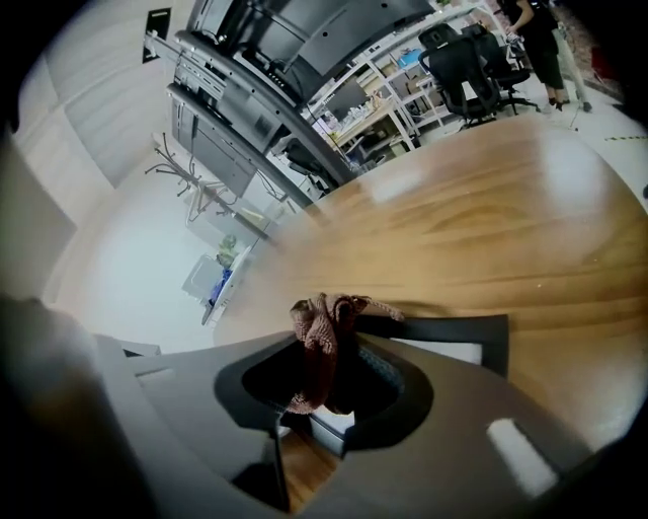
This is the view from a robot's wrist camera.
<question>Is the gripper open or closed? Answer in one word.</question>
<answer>Closed</answer>
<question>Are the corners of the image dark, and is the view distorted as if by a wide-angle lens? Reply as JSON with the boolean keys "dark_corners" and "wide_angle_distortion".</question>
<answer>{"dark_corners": true, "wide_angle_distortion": true}</answer>
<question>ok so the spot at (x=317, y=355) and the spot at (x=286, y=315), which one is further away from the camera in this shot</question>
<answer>the spot at (x=286, y=315)</answer>
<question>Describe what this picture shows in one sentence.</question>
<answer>A gripper holds a crumpled reddish-brown cloth by a wooden table in a bright office or lab, with black chairs, desks, a coat rack and a person standing in the background.</answer>
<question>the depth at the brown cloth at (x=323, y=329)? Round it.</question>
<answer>~4 inches</answer>
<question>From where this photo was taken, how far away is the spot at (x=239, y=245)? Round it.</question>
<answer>~43 inches</answer>
